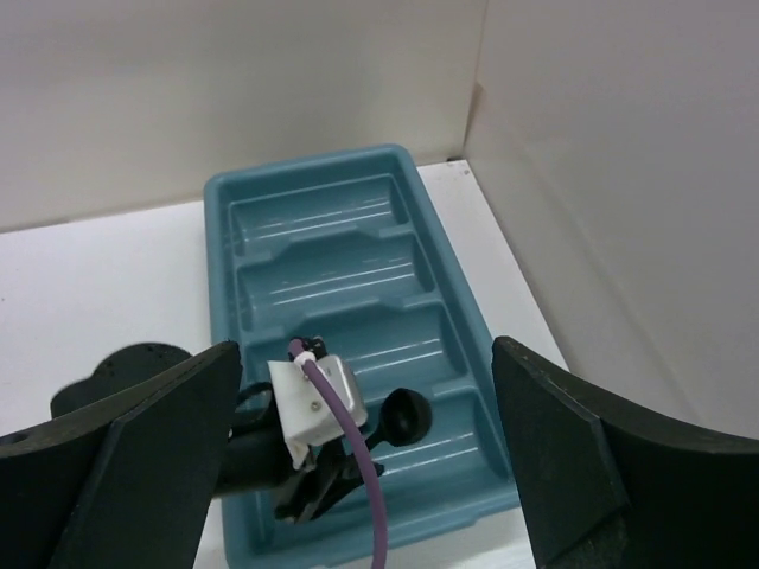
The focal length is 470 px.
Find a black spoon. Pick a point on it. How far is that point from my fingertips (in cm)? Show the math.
Where the fingertips would meet: pixel (365, 348), depth ≈ 14.9 cm
Black spoon: pixel (404, 426), depth ≈ 37.6 cm
Forward = object depth − fingertip depth = 37.6 − 14.9 = 22.7 cm
Right of the fingertips ≈ 2.4 cm
Down from the fingertips ≈ 9.2 cm
Straight-line distance = √(forward² + right² + down²) = √(22.7² + 2.4² + 9.2²) = 24.6 cm
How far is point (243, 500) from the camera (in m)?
0.42
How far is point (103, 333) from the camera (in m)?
0.62
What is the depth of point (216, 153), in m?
0.71
